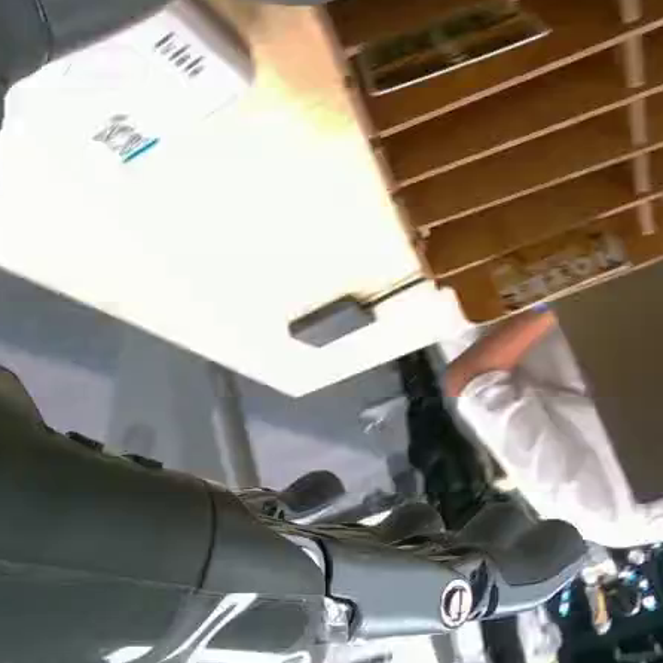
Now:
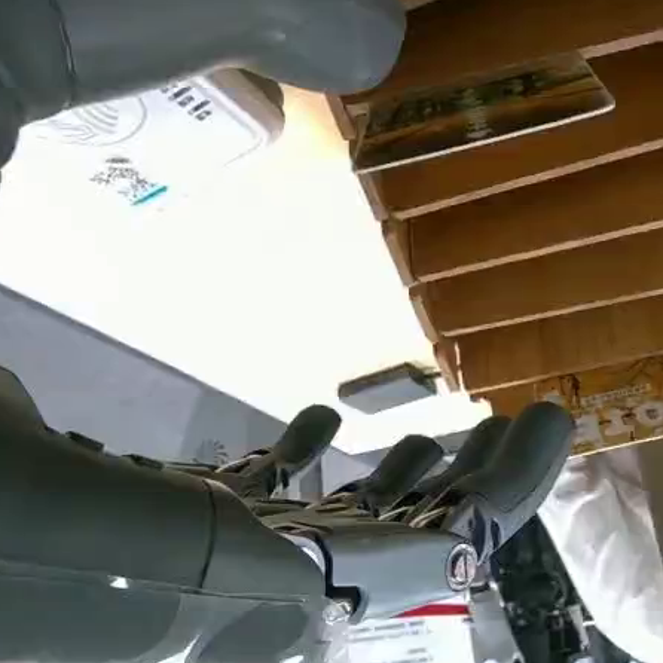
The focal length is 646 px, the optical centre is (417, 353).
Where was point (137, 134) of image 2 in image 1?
[136, 90]
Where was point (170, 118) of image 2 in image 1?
[168, 75]
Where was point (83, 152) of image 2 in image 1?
[89, 113]
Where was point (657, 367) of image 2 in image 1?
[580, 235]
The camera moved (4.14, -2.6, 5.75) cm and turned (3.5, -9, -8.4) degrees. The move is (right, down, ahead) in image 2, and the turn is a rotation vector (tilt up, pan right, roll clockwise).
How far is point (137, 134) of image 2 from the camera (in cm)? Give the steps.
Match in image 1: (136, 90)
Lens distortion: small
Without the rotation = (136, 90) rotated by (-3.5, 9, 8.4) degrees = (289, 118)
Parallax in x = 289 - 137 = 152 px
Pixels from centre = 289 - 417 = -128 px
Depth = (focal length * move right - pixels from centre * move ahead) / parallax = (646 * 4.14 - (-128) * 5.75) / 152 = (2674.44 - (-736)) / 152 = 3410.44 / 152 = 22.4 cm
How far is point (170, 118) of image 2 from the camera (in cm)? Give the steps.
Match in image 1: (168, 75)
Lens distortion: small
Without the rotation = (168, 75) rotated by (-3.5, 9, 8.4) degrees = (320, 107)
Parallax in x = 320 - 170 = 150 px
Pixels from centre = 320 - 417 = -97 px
Depth = (focal length * move right - pixels from centre * move ahead) / parallax = (646 * 4.14 - (-97) * 5.75) / 150 = (2674.44 - (-557.75)) / 150 = 3232.19 / 150 = 21.5 cm
